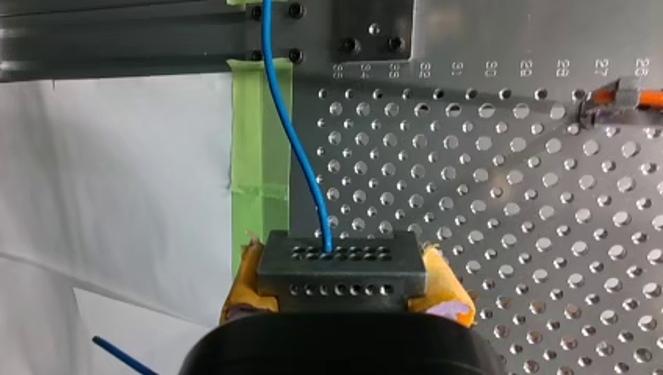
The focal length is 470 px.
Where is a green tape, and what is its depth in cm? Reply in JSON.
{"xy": [246, 157], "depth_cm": 36.0}
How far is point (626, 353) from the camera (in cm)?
28.4
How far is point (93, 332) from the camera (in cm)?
45.8
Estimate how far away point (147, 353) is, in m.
0.434
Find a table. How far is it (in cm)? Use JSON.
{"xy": [507, 194], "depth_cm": 29.5}
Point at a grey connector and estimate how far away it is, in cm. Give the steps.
Position in the image: (341, 261)
Edges: (258, 270), (424, 272)
Size in pixels = sqrt((424 - 258)^2 + (272 - 270)^2) = 166 px
Real size ≈ 4.0 cm
Distance = focal length * real size / size in pixels = 470 * 4.0 / 166 = 11.3 cm
